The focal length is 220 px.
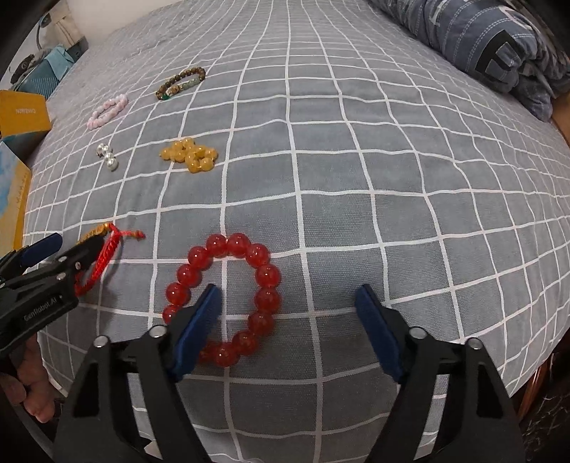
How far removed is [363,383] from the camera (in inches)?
3.66

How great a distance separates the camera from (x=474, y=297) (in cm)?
10.5

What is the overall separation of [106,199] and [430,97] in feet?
1.136

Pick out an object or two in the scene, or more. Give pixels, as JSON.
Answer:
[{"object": "red bead bracelet", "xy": [222, 297]}]

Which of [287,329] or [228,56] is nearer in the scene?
[287,329]

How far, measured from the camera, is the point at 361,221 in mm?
131

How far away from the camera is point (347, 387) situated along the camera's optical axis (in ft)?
0.304

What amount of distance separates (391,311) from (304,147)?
0.403 feet

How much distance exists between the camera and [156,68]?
24.2 centimetres

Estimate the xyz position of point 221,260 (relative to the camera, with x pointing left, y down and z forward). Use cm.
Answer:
(4.1, 1.7, 12.4)

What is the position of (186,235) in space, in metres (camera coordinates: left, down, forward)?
(0.067, 0.002, 0.130)

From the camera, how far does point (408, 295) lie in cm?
11.3

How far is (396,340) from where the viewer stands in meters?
0.069

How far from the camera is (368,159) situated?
14.8 cm

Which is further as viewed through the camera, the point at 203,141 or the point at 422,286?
the point at 203,141

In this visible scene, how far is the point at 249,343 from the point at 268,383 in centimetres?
2.5
